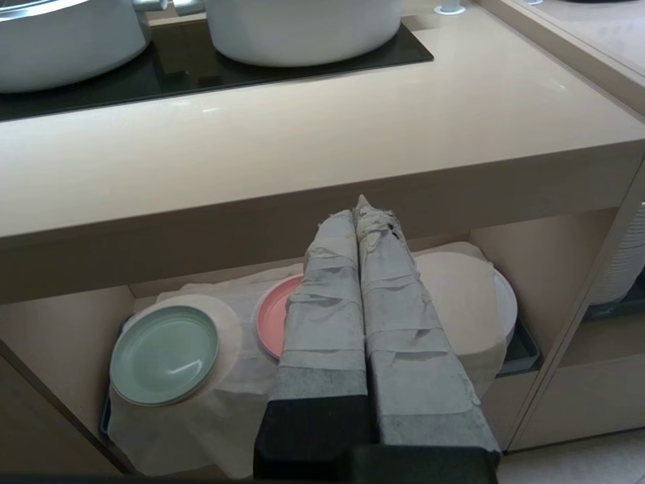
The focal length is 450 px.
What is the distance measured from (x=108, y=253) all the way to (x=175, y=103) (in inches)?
9.93

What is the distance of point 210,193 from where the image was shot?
443mm

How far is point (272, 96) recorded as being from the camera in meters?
0.597

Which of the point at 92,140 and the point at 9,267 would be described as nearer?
the point at 9,267

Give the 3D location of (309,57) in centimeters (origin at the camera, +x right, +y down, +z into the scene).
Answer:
(-1.9, -26.3, 63.0)

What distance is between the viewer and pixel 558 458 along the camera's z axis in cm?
106.0

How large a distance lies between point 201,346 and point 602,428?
93.0 cm

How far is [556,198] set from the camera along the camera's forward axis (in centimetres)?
50.1

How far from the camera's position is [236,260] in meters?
0.485

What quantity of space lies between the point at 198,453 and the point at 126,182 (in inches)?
20.98

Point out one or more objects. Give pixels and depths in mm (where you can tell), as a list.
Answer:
- white cloth [207,424]: 739 mm
- pink plate [275,315]
- mint green plate [164,354]: 780 mm

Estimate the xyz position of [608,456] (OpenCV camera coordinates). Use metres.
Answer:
(0.689, 0.517, 1.056)

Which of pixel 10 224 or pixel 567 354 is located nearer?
pixel 10 224

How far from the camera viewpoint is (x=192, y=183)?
45.8cm

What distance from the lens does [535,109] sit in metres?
0.517

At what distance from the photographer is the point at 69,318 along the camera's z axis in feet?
2.270

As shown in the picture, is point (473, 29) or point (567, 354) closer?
point (473, 29)

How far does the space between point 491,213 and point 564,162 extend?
89mm
